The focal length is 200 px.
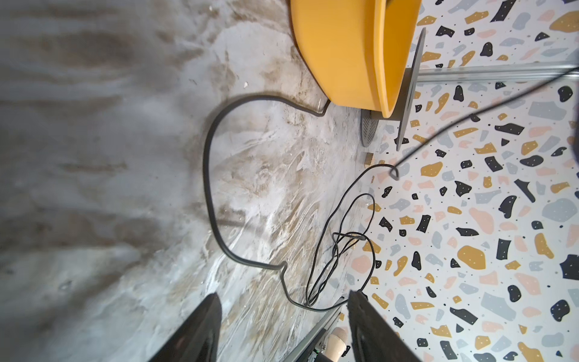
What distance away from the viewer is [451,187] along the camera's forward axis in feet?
2.000

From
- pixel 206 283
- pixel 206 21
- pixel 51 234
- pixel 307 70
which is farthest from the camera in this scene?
pixel 307 70

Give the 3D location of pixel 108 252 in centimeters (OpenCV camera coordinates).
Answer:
(-7.2, 2.3, 8.3)

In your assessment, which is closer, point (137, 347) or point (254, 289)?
point (137, 347)

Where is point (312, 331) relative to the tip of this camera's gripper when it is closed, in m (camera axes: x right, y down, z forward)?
(0.054, 0.210, 0.308)

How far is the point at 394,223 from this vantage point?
66.2 cm

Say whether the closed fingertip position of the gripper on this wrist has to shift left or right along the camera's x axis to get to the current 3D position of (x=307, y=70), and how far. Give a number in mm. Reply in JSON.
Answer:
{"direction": "right", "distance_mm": 20}

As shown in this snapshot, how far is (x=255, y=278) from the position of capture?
18.3 centimetres

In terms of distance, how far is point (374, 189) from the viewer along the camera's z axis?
702 mm

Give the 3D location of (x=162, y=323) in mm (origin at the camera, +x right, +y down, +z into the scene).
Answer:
(-67, 68, 112)

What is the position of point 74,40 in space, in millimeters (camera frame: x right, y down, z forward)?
(-66, -44, 63)

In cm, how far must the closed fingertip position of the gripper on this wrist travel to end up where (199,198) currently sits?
7.0

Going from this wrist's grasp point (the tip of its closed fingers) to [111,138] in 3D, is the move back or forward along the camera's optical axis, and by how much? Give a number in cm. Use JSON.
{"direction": "back", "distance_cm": 1.8}

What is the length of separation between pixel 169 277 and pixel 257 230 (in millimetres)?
73

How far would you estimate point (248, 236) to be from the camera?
0.161 meters

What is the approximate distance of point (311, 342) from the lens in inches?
15.69

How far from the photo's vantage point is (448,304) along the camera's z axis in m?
0.578

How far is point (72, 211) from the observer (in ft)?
0.234

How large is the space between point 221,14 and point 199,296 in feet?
0.494

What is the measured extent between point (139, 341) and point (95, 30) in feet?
0.413

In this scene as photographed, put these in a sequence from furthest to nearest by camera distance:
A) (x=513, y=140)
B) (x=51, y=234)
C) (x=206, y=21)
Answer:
(x=513, y=140) → (x=206, y=21) → (x=51, y=234)

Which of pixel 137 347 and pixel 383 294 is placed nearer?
pixel 137 347

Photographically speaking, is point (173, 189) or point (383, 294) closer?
point (173, 189)

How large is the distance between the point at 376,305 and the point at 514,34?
2.488 ft

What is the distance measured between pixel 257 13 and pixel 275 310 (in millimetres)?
255

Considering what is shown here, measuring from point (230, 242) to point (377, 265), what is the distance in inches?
25.77

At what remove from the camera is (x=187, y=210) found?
0.110 m
